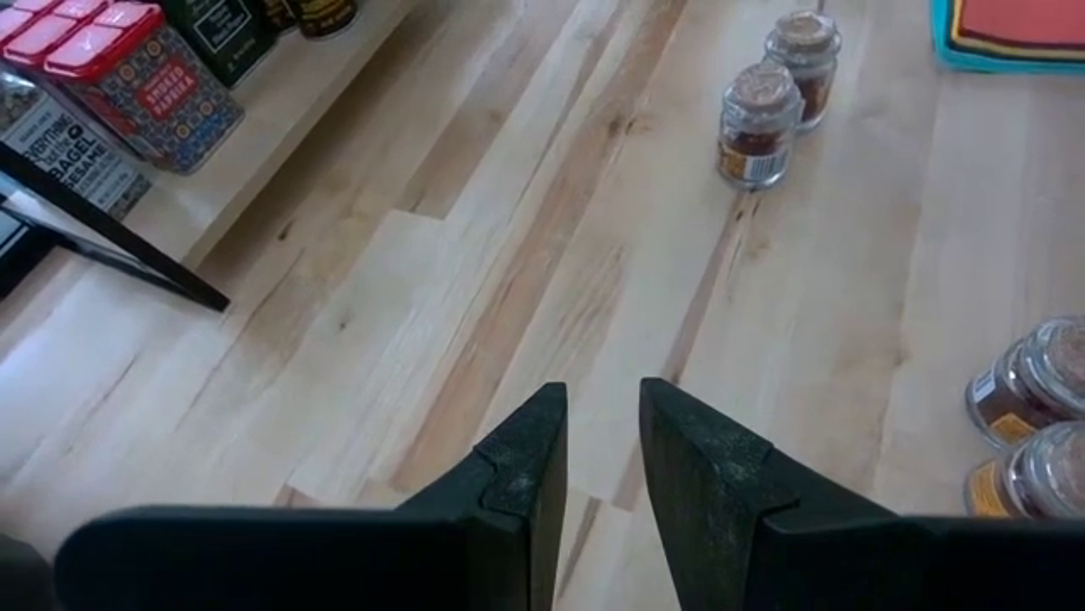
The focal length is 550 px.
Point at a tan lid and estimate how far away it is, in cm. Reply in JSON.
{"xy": [804, 28], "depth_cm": 29.4}
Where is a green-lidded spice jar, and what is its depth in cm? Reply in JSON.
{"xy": [221, 28], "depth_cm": 39.0}
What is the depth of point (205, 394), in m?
0.33
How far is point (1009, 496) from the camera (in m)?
0.19
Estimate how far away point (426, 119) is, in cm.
41.8
